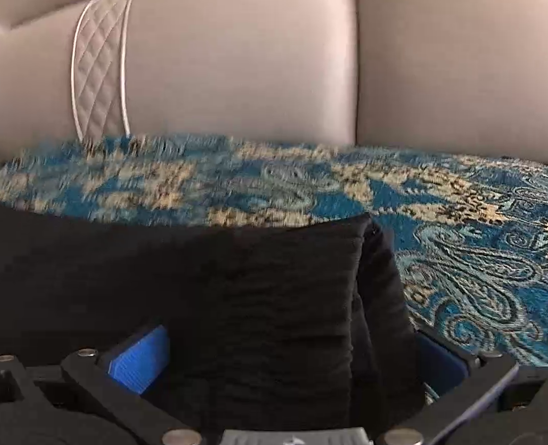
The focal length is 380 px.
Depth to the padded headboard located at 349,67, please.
42.2 cm
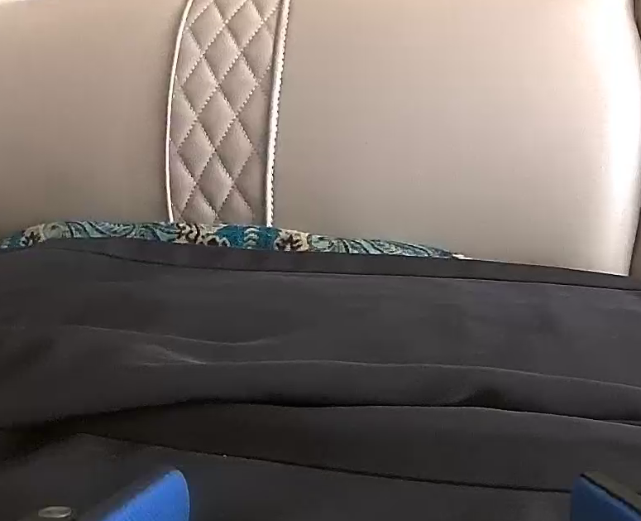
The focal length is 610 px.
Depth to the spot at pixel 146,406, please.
21.2 cm
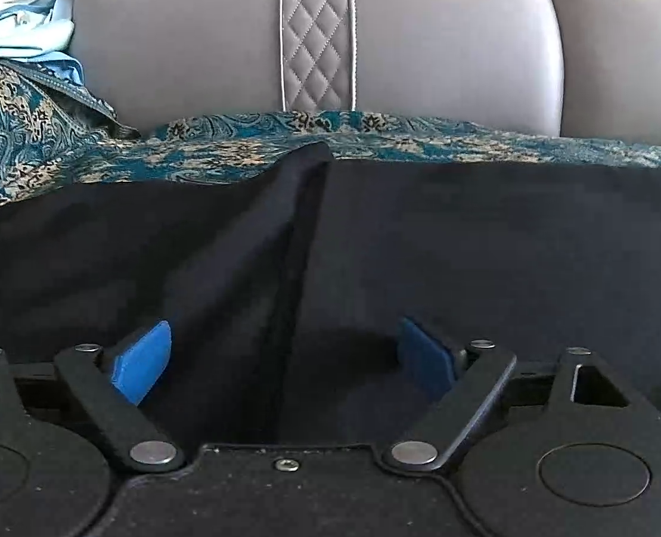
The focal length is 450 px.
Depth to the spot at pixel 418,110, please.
49.0 cm
